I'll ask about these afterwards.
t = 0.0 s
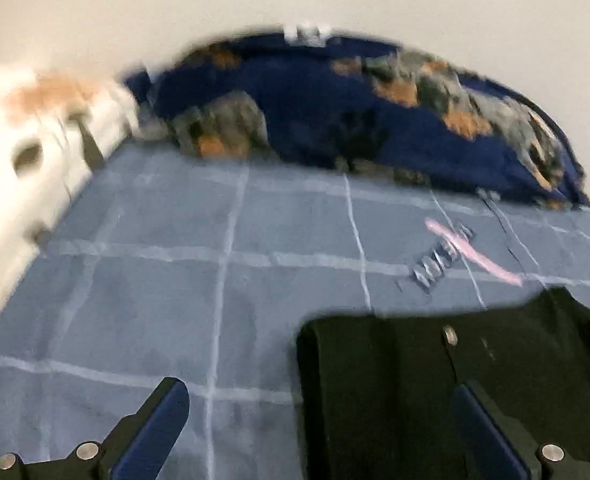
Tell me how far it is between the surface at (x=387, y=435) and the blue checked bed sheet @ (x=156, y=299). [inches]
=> 7.7 inches
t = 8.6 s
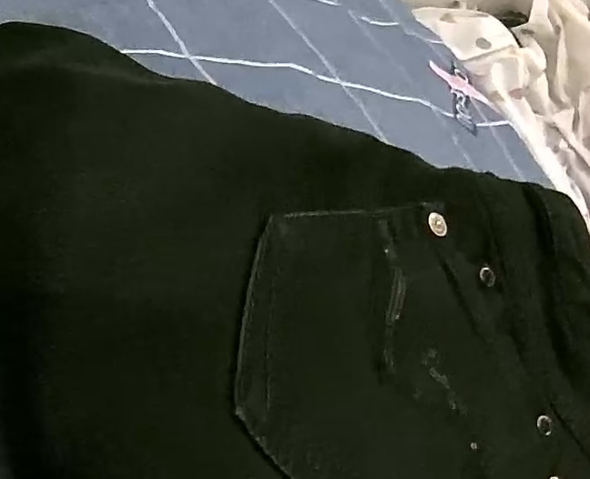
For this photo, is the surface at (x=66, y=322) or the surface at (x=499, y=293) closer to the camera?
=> the surface at (x=66, y=322)
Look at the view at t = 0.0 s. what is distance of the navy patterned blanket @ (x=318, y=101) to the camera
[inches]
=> 15.1 inches
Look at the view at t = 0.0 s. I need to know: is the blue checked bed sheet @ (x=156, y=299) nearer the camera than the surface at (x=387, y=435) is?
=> no
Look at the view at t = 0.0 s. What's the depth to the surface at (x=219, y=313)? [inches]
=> 9.6 inches
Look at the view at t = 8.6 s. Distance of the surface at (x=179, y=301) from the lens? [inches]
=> 5.0 inches
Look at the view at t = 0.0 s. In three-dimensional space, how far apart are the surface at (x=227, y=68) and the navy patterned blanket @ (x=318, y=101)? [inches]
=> 6.6 inches
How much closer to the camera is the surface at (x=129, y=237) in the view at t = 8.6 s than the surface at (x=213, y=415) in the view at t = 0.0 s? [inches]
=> 2.2 inches
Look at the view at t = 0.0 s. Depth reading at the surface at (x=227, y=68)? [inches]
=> 17.6 inches
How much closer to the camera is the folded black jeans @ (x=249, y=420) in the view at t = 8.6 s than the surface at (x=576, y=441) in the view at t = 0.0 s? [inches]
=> 1.8 inches
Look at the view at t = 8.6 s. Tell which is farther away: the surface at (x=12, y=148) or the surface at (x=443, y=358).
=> the surface at (x=443, y=358)
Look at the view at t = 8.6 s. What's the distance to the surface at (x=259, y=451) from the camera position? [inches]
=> 4.5 inches
